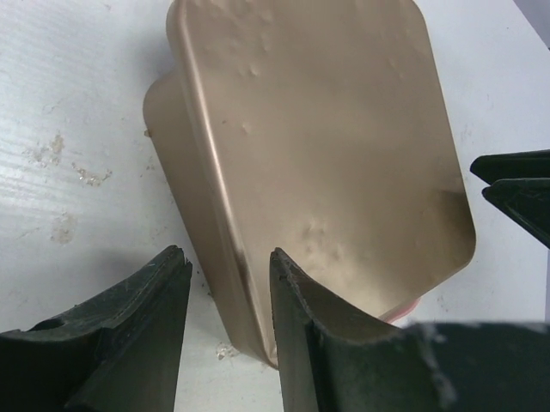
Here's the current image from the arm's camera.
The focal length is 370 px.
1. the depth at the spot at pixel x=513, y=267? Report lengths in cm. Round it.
56cm, roughly.
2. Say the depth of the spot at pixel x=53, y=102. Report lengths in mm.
I'd estimate 168mm.
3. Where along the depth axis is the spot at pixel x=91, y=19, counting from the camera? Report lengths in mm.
Roughly 180mm from the viewpoint.
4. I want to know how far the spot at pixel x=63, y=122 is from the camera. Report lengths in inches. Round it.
Close to 7in.
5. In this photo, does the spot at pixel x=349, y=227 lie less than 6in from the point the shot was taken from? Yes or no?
no
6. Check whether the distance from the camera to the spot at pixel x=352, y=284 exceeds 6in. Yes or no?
yes
